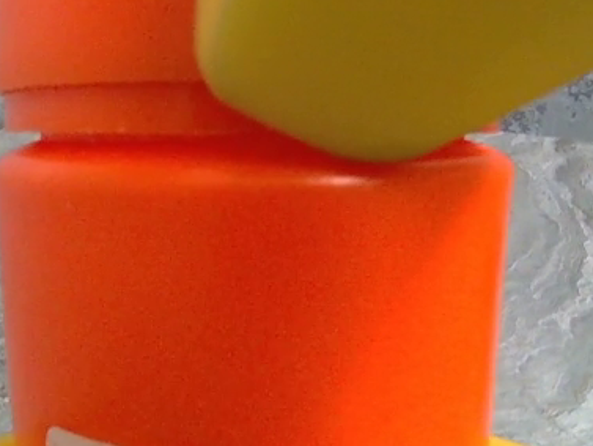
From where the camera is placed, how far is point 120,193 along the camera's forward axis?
0.042 meters

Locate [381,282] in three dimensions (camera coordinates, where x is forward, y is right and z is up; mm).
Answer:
(45, 6, -4)

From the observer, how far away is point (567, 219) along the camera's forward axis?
1.650 feet

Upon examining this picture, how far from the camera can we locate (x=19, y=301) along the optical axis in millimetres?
50

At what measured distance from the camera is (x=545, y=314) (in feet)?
1.391

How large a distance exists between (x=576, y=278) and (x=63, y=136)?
1.504 ft

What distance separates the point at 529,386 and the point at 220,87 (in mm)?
380

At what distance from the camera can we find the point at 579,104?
647mm

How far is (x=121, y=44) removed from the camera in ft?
0.136

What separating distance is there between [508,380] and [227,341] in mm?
372

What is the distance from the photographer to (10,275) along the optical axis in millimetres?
51

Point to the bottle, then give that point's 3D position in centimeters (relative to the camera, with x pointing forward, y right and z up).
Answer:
(247, 367), at (4.4, -0.4, -1.0)

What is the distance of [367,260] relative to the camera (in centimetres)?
4.4

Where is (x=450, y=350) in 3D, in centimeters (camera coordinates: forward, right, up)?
(5.1, 1.2, -1.0)
